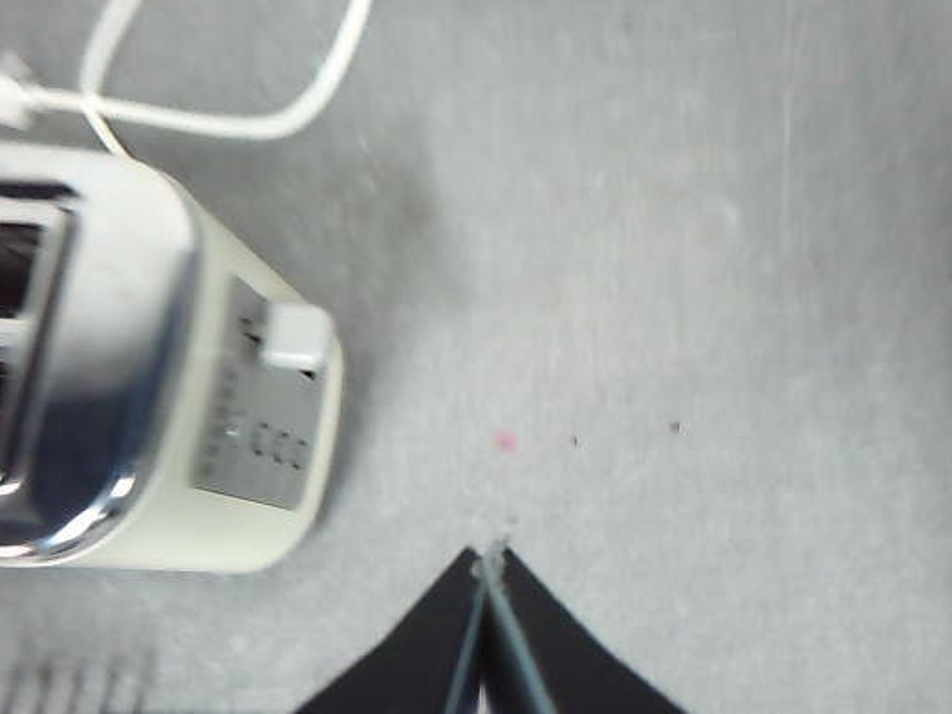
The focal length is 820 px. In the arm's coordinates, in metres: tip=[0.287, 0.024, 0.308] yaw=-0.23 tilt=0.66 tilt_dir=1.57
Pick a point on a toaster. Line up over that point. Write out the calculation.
Toaster: pixel (123, 387)
Going straight down, the gripper lands at: (594, 610)
Gap right in the picture ≈ -0.147 m
Gap up in the picture ≈ 0.067 m
Picture right, in the arm's axes = (cos(yaw), sin(yaw)) = (cos(-0.23), sin(-0.23)) = (0.974, -0.228)
Picture up, in the arm's axes = (-sin(yaw), cos(yaw)) = (0.228, 0.974)
Move = gap right * picture right + gap up * picture up = -0.147 * (0.974, -0.228) + 0.067 * (0.228, 0.974) = (-0.128, 0.099) m
New position = tip + move = (0.287, 0.024) + (-0.128, 0.099) = (0.159, 0.123) m
Distance to move = sqrt((-0.128)^2 + 0.099^2) = 0.162 m
Lined up before moving (within 0.02 m)? 0.162 >= 0.02, so no
